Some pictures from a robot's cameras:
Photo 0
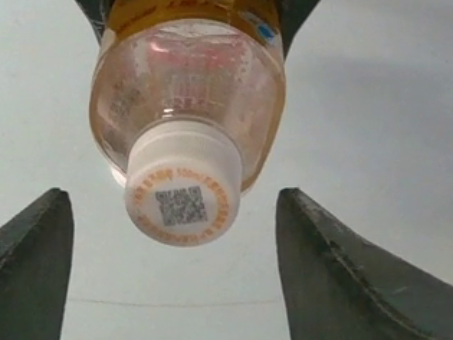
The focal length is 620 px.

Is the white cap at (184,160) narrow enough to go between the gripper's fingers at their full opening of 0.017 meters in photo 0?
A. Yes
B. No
B
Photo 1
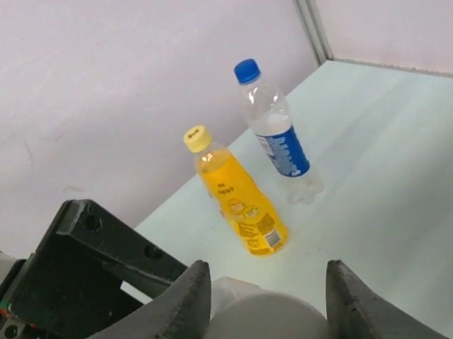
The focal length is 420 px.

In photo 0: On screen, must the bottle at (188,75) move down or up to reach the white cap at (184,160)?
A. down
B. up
A
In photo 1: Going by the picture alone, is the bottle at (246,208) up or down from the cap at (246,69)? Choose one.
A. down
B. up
A
